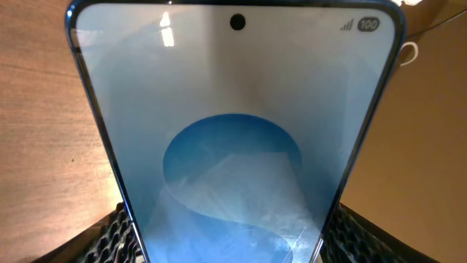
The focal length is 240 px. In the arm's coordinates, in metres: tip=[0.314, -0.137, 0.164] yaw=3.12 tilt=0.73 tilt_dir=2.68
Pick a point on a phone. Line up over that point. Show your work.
Phone: pixel (234, 85)
Where the gripper would land: (231, 216)
Offset right in the picture ≈ 0.004 m
Offset up in the picture ≈ 0.057 m
Picture right, in the arm's axes = (cos(yaw), sin(yaw)) = (cos(3.12), sin(3.12)) = (-1.000, 0.022)
Picture up, in the arm's axes = (-sin(yaw), cos(yaw)) = (-0.022, -1.000)
Move = offset right × picture right + offset up × picture up = 0.004 × (-1.000, 0.022) + 0.057 × (-0.022, -1.000) = (-0.005, -0.057) m
New position = tip + move = (0.314, -0.137) + (-0.005, -0.057) = (0.309, -0.194) m
Length of the move = √((-0.005)² + (-0.057)²) = 0.057 m
Lined up before moving (within 0.02 m)? 0.057 ≥ 0.02, so no
